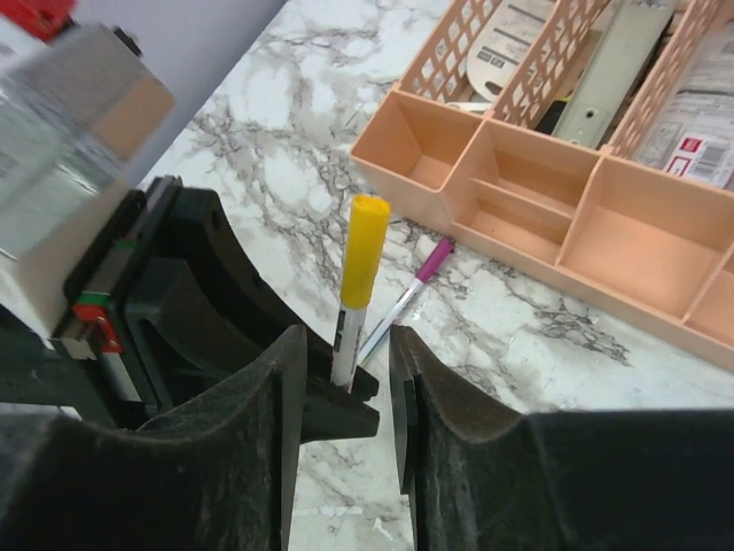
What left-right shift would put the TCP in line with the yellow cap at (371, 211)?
right: 8mm

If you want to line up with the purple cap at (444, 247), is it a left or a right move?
right

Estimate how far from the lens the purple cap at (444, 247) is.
372mm

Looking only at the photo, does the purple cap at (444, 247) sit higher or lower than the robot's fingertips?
higher

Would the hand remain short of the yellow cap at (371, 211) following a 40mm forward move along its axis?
no

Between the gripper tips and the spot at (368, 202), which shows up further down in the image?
the gripper tips

